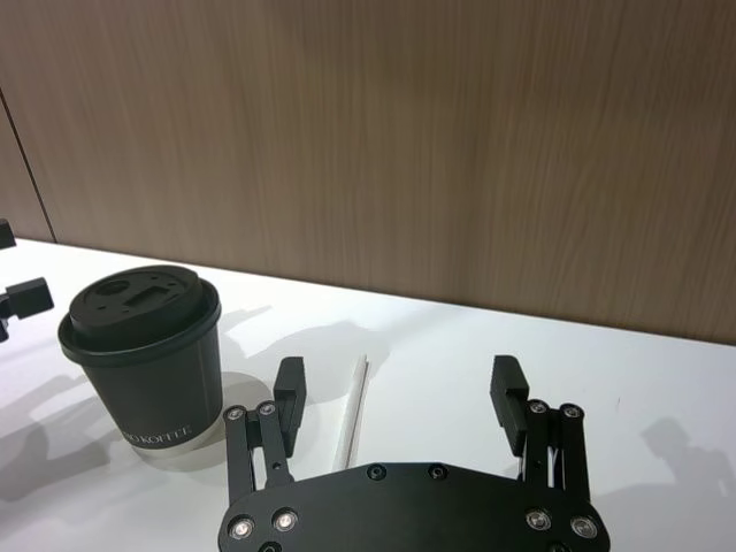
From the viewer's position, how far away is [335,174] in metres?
0.428

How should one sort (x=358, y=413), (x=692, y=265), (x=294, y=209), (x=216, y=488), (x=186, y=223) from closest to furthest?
(x=216, y=488), (x=358, y=413), (x=692, y=265), (x=294, y=209), (x=186, y=223)

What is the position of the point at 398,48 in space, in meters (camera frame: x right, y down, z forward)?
(0.023, -0.181, 0.359)

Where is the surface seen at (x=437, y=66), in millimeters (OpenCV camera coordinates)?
(53, -166, 355)

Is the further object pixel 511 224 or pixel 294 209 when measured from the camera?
pixel 294 209

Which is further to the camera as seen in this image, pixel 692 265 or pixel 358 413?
pixel 692 265

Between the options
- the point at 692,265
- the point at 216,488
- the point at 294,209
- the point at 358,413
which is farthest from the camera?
the point at 294,209

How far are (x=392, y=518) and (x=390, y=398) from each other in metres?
0.234

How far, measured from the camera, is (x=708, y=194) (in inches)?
13.16

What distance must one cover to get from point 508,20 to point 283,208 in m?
0.263

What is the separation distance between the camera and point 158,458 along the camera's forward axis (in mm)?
289

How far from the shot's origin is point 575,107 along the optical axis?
336 millimetres

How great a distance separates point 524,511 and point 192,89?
1.499ft

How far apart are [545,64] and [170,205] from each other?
0.409 meters

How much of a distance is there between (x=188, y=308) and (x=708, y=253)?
1.264 ft

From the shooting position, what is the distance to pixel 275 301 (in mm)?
463

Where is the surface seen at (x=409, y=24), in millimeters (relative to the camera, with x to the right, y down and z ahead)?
(31, -195, 348)

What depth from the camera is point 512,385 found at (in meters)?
0.155

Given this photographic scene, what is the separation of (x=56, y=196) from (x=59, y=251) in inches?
2.88

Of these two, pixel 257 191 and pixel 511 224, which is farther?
pixel 257 191

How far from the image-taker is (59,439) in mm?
307

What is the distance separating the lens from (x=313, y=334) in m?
0.411

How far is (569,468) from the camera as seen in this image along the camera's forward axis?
129 mm
